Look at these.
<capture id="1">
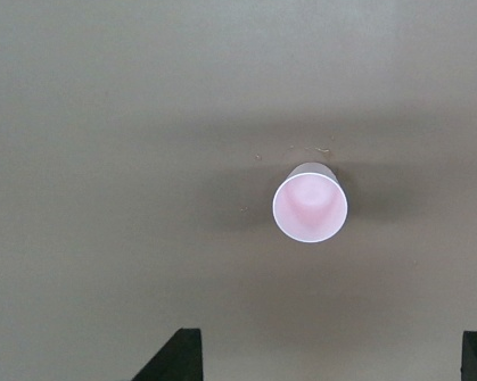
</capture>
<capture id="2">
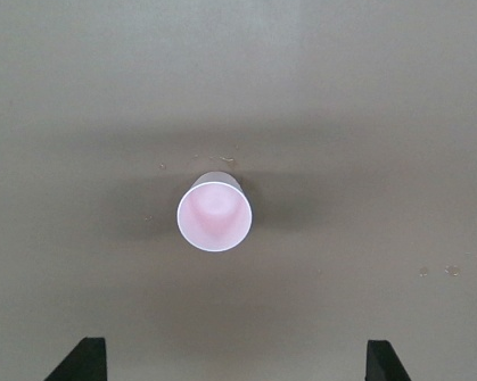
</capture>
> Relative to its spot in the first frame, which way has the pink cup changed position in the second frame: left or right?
left
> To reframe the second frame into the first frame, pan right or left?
left
